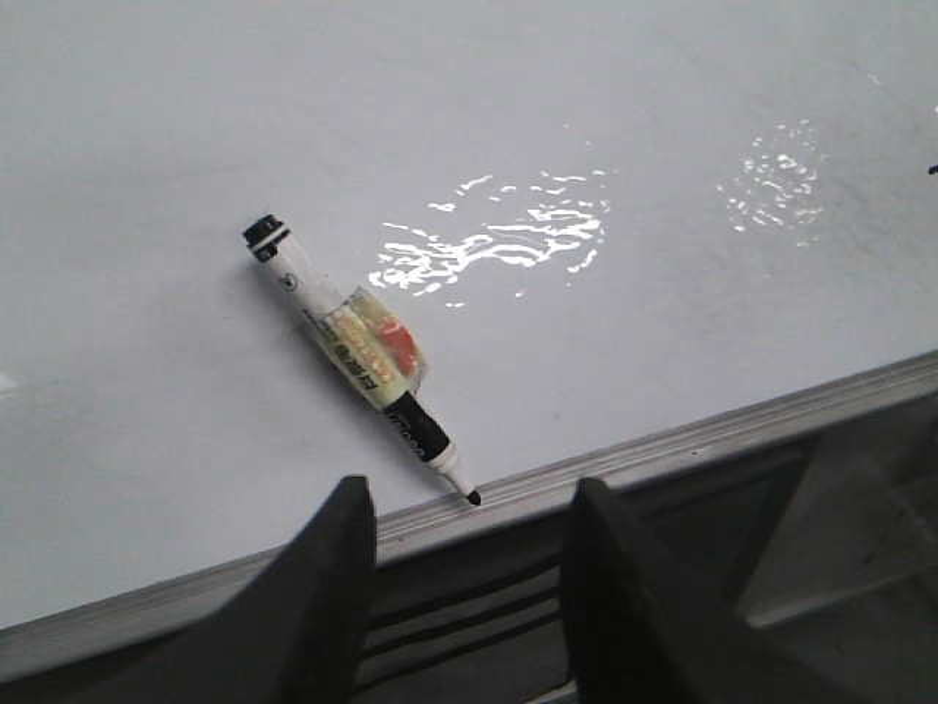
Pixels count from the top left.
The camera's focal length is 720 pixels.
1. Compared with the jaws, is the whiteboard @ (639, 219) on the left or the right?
right
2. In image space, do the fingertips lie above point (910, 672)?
yes
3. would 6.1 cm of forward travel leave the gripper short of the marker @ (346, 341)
yes
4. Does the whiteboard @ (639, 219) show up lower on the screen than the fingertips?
no
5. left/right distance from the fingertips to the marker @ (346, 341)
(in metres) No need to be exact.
left by 0.04 m
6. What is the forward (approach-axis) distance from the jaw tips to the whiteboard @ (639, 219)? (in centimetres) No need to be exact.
around 20 cm
